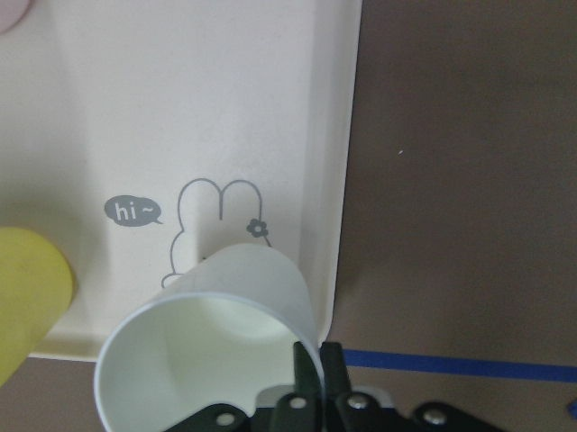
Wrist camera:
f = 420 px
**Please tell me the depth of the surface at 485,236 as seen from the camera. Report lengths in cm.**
21.0

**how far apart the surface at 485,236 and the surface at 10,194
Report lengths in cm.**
23.9

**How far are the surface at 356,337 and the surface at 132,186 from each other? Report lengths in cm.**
14.1

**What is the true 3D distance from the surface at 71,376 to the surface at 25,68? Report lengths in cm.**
16.5

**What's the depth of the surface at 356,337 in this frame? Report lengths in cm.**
22.6

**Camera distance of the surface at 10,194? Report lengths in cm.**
20.9

